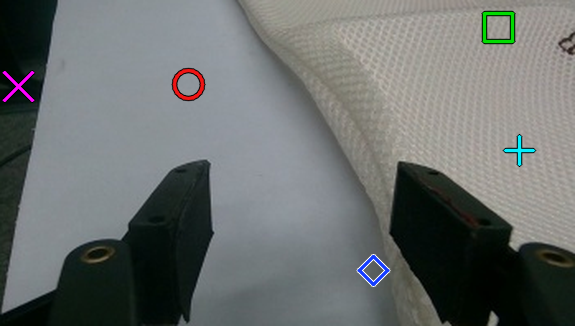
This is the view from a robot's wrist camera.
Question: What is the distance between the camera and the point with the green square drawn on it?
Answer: 0.225m

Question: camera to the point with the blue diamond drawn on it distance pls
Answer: 0.135m

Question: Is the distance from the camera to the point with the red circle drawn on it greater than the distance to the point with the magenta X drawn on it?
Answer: no

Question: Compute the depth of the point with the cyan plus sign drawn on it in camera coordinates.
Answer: 0.179m

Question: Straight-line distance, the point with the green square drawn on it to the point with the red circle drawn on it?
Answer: 0.190m

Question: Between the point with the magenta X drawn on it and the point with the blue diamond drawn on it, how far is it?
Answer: 1.513m

